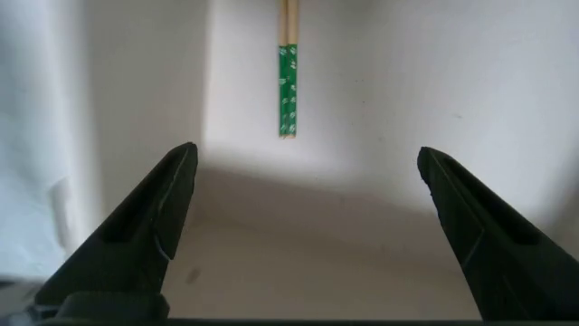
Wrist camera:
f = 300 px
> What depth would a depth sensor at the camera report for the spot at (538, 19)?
about 21.6 centimeters
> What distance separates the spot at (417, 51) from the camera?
about 23.5 centimeters
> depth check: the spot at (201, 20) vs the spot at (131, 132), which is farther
the spot at (201, 20)
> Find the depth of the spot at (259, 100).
about 27.1 centimeters
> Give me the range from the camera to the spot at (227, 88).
about 27.2 centimeters
